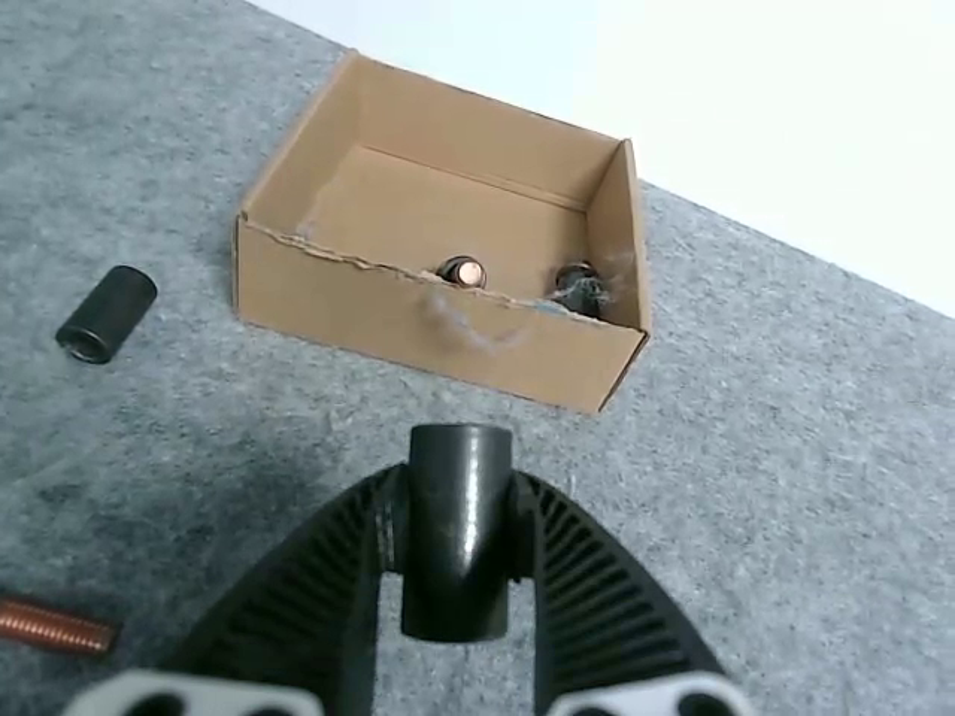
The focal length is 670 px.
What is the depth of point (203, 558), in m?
0.19
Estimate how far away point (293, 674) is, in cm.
7.5
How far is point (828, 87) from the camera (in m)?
0.38
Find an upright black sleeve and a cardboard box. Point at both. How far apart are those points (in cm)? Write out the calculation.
Upright black sleeve: pixel (455, 539), depth ≈ 11.8 cm
Cardboard box: pixel (345, 306), depth ≈ 24.5 cm
Offset across the image ≈ 7.0 cm
Depth offset = 24.5 - 11.8 = 12.7 cm
Total distance = sqrt(offset across the image^2 + depth offset^2) = sqrt(7.0^2 + 12.7^2) = 14.5 cm
